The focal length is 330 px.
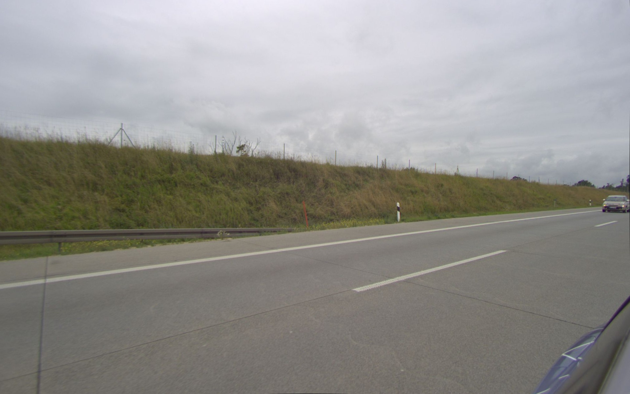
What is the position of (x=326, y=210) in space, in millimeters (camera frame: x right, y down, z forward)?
(954, 969, 19360)

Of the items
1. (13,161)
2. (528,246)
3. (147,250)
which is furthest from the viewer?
(13,161)

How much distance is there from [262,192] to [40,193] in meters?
9.40

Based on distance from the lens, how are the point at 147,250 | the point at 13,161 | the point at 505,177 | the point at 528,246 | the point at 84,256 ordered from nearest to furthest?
the point at 84,256 → the point at 147,250 → the point at 528,246 → the point at 13,161 → the point at 505,177

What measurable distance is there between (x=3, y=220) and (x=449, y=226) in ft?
55.6

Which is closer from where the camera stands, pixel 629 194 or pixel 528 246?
pixel 528 246

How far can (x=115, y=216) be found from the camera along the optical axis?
12.6 meters

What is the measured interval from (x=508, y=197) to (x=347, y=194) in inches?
1045

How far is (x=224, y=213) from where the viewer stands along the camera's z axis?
50.6 feet

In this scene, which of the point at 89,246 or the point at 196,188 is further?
the point at 196,188

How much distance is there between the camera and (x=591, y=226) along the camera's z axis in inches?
615

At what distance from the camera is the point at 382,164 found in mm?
29652

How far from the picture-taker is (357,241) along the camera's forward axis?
34.0ft

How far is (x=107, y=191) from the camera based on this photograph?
1385 cm

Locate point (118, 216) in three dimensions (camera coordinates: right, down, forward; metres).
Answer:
(-7.45, 0.86, 12.60)

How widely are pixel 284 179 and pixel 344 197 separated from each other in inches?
162

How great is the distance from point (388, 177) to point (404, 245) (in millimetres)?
19556

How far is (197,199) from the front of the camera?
15505 mm

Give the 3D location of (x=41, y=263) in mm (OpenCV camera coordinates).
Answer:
(-5922, 1481, 7166)

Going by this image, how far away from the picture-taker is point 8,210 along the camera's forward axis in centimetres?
1109

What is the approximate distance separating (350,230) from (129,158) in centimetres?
1108

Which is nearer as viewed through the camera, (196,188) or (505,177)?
(196,188)

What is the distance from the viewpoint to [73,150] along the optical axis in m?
14.7
